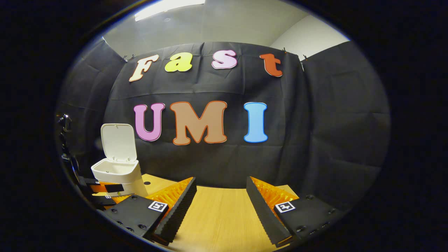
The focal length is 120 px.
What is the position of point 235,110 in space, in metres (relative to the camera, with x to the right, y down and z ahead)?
(0.100, -0.194, 0.705)

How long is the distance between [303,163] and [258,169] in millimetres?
400

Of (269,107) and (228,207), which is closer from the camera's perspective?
(228,207)

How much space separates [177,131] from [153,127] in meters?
0.182

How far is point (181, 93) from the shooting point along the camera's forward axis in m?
0.703

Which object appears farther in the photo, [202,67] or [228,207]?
[202,67]

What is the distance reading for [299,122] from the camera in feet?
2.251

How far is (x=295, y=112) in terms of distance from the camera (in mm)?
681

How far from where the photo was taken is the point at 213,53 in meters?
0.683

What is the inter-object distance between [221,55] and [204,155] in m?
0.856

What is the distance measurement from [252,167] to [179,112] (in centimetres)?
64.7

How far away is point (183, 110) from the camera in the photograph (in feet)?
2.339

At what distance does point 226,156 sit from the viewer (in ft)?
2.407

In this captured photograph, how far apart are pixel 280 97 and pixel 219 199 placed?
83.9cm

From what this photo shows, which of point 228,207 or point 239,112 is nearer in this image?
point 228,207

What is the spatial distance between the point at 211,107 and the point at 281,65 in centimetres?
71.9

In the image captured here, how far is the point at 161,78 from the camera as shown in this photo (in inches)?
27.03

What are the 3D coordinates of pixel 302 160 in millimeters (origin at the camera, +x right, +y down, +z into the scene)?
(645, 203, 714)

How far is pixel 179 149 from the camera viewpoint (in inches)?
29.16

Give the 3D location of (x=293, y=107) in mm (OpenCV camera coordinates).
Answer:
(529, -243, 678)

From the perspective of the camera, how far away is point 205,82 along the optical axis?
0.699 m
